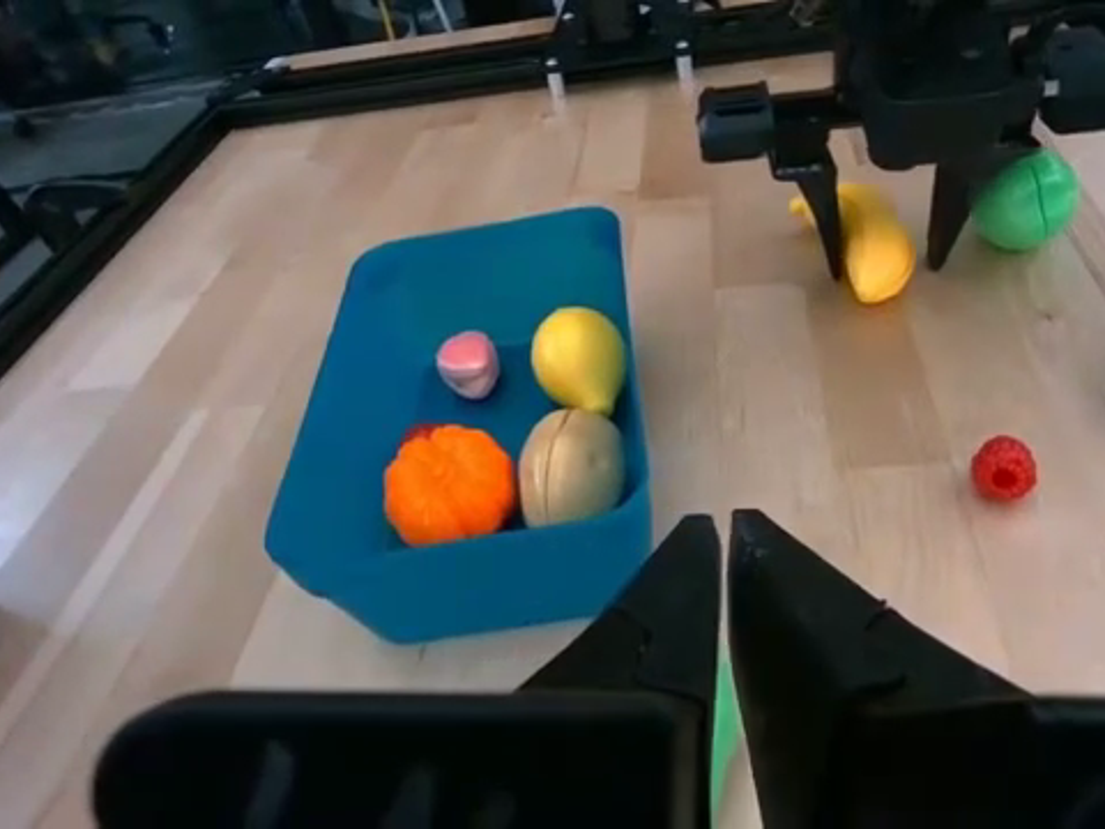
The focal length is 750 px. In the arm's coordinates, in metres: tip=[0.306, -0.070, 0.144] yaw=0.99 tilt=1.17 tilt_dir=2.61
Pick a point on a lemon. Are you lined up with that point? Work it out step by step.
Lemon: at (576, 341)
Spot straight below the gripper: below the picture
Offset right in the picture: about -0.054 m
Offset up in the picture: about 0.195 m
Picture right, in the arm's axes = (cos(yaw), sin(yaw)) = (cos(0.99), sin(0.99)) = (0.549, 0.836)
Picture up, in the arm's axes = (-sin(yaw), cos(yaw)) = (-0.836, 0.549)
Move = offset right * picture right + offset up * picture up = -0.054 * (0.549, 0.836) + 0.195 * (-0.836, 0.549) = (-0.193, 0.062) m
New position = tip + move = (0.306, -0.070) + (-0.193, 0.062) = (0.113, -0.008) m
Length of the move = sqrt((-0.193)^2 + 0.062^2) = 0.203 m
Lined up (within 0.02 m)? 0.203 >= 0.02, so no
